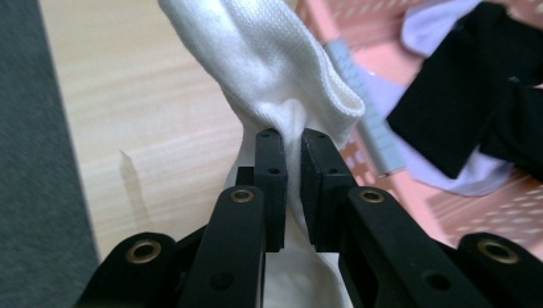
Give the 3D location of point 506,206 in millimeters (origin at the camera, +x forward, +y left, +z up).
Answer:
(230, -190, -43)

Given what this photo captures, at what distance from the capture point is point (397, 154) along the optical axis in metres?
0.146

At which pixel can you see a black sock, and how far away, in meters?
[468, 106], 0.239 meters

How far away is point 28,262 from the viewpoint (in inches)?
28.89

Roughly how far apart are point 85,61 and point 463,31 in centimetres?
32.4

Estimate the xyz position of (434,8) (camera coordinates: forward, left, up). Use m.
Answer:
(0.257, -0.147, 0.131)

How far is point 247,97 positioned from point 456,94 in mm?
215

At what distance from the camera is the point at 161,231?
197 mm

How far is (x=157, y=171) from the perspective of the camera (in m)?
0.208

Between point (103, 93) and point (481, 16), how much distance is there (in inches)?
13.05

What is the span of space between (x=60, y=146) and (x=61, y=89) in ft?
2.479

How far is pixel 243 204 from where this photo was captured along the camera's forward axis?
0.233 ft

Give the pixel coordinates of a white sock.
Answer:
[268, 68]

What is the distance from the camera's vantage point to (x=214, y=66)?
103 millimetres

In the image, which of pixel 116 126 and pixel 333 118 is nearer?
pixel 333 118

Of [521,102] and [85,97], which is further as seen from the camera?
[521,102]

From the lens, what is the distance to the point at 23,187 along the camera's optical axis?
0.775 meters

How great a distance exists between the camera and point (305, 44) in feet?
0.335

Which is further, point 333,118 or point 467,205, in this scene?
point 467,205
